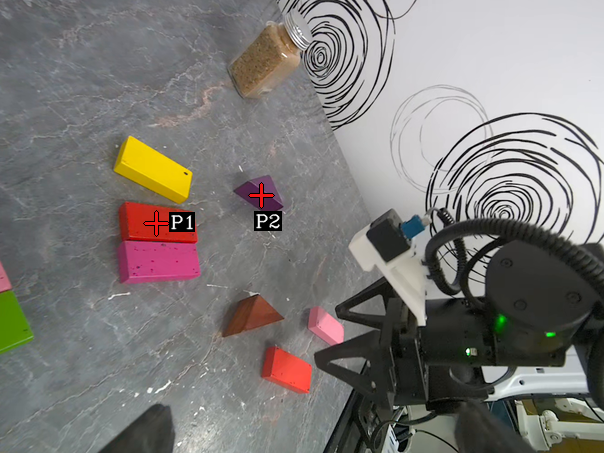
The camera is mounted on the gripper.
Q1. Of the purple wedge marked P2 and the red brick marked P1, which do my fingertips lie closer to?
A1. The red brick

